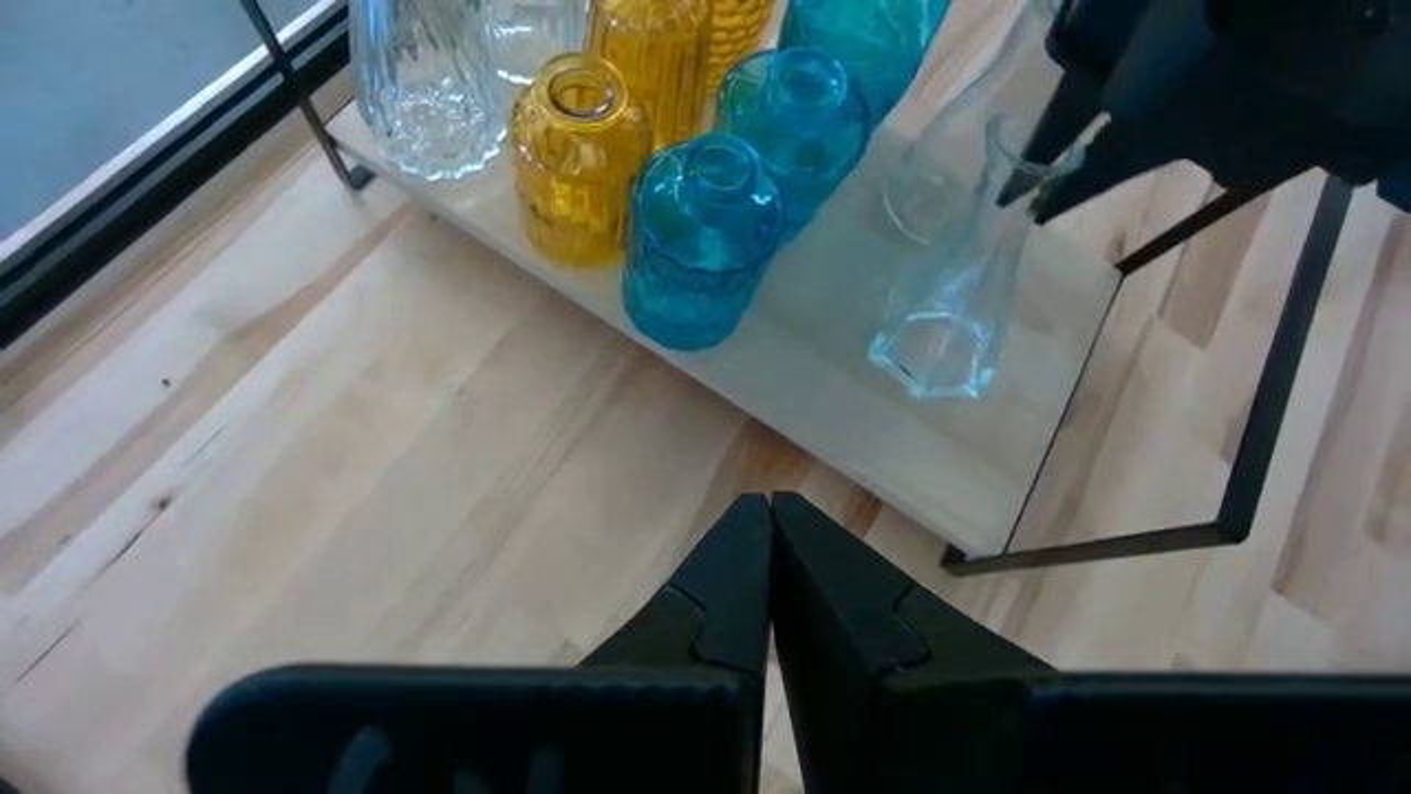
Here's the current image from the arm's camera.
How far should the jaws open to grab the teal-blue vase at 708,208? Answer in cm. Leave out the unit.
5.6

At what distance from the camera does the teal-blue vase at 708,208 appear? Answer in cm. Leave out the unit.
26.8

How much is the width of the amber-yellow vase at 580,131? Answer in cm. Leave out the unit.
5.5

Camera distance of the amber-yellow vase at 580,131? Answer in cm. Leave out the unit.
27.5

Roughly how far is the teal-blue vase at 708,208 from the yellow vase at 649,34 in the actual scene? Answer in cm. Leave out the unit.
9.1

